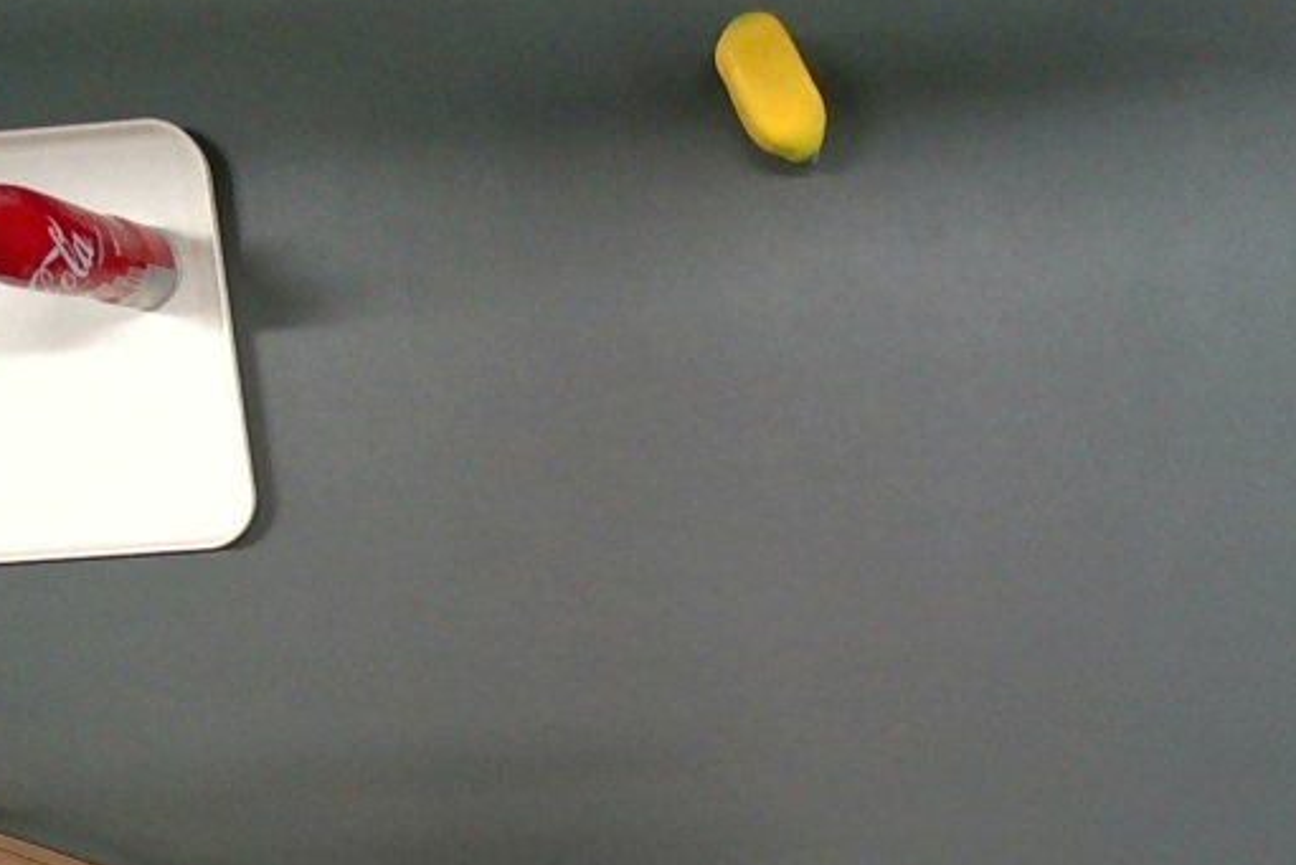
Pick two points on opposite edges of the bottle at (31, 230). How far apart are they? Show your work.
Real size ≈ 4.9 cm
Endpoints: (18, 284), (41, 193)
Size in pixels = √((41 - 18)² + (284 - 193)²) = 94 px
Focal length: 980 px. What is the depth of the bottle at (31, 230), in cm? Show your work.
Distance from the camera = focal length · real size / size in pixels = 980 · 4.9 / 94 = 51.1 cm
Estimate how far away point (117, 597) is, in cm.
65.0
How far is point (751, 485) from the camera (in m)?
0.630
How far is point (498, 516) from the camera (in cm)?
63.6
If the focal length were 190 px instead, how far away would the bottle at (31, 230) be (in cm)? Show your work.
Distance from the camera = focal length · real size / size in pixels = 190 · 4.9 / 94 = 9.9 cm
